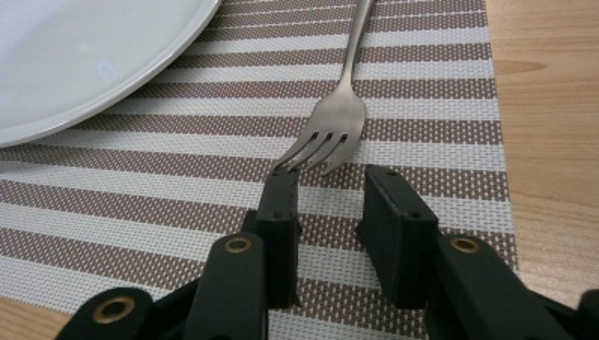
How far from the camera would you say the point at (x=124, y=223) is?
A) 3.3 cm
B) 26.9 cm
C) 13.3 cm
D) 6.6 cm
C
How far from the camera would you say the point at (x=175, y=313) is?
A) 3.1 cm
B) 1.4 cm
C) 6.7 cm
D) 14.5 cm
C
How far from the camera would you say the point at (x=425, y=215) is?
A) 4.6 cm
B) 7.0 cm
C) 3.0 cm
B
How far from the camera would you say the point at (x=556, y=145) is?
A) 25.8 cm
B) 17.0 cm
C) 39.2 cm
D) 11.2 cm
D
